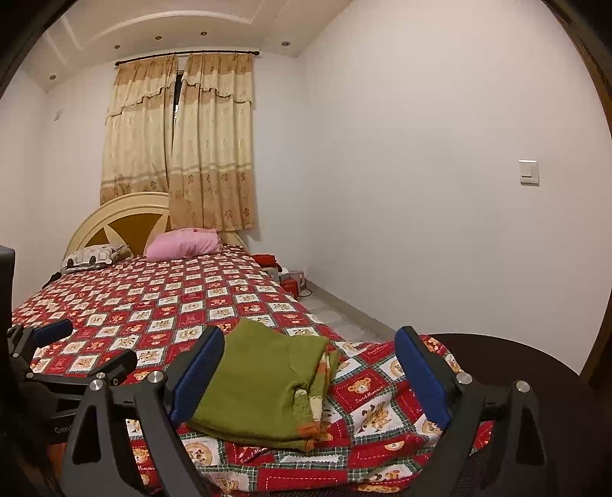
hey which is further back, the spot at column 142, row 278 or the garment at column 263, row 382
the spot at column 142, row 278
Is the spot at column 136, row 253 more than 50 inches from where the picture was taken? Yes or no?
yes
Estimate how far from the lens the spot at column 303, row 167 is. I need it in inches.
about 87.1 inches
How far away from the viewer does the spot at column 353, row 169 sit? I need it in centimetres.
about 149.7 centimetres
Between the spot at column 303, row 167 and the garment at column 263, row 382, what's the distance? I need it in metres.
about 2.236 metres
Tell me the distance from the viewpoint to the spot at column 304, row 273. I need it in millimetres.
about 2461 millimetres
